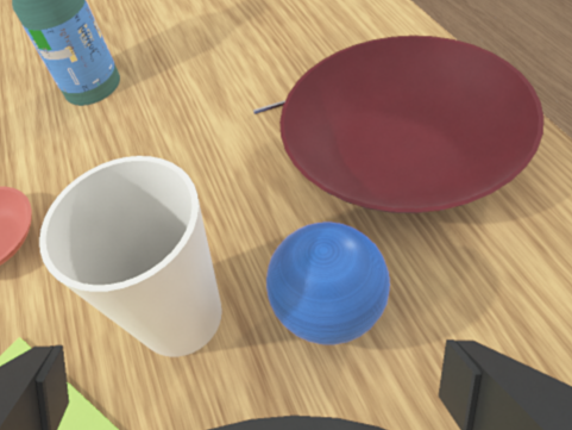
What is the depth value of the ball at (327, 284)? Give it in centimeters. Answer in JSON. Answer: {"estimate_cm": 25.3}
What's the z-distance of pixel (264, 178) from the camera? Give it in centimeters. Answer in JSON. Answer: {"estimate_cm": 38.1}
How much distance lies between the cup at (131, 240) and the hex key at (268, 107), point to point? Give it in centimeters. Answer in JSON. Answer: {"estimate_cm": 18.0}
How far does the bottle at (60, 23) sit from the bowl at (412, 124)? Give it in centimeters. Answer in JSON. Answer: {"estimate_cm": 28.5}
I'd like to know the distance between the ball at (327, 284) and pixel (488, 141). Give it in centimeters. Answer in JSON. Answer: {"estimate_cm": 18.2}
